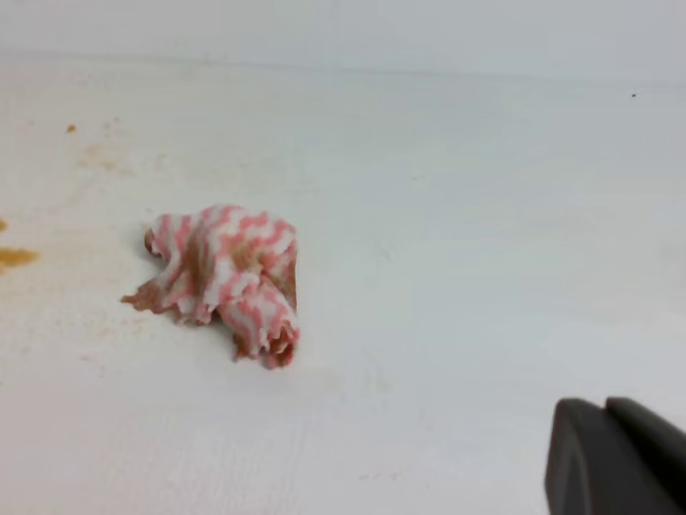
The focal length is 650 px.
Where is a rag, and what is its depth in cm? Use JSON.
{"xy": [222, 277], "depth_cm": 35.2}
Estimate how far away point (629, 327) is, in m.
0.375
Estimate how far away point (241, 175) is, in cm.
47.6
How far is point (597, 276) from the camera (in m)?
0.409
